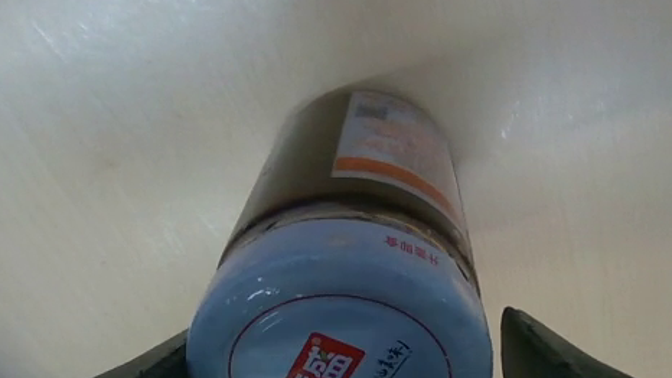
Q1. Find the red-and-white-topped jar and give the pixel.
A1. (341, 365)

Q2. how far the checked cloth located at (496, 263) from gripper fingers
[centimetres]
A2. No checked cloth in this image.

